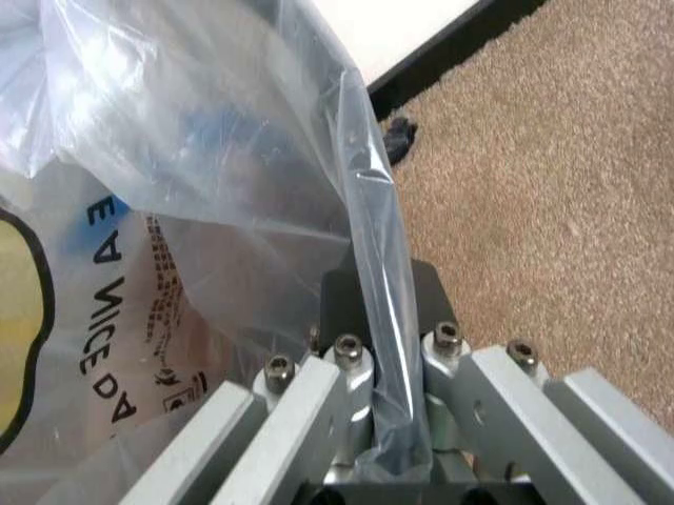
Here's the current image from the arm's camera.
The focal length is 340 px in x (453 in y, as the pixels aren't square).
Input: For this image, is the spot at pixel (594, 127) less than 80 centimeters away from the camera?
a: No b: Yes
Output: b
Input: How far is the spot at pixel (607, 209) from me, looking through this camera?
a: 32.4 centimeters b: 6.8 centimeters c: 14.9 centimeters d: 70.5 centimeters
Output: a
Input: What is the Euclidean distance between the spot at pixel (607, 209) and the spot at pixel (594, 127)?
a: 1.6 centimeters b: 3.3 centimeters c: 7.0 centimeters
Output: c
